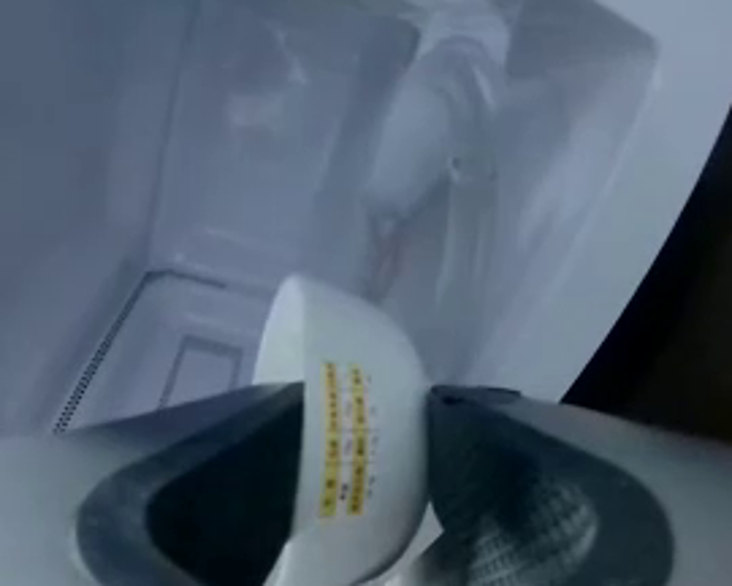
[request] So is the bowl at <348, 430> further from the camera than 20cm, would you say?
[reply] No
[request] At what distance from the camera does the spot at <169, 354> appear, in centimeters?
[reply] Around 33.6cm
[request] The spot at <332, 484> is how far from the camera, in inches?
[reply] Around 4.0in
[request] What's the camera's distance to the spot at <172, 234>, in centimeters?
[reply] Around 36.9cm
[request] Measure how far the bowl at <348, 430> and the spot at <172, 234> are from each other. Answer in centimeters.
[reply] Around 33.1cm
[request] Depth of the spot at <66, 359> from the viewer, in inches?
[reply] Around 9.4in
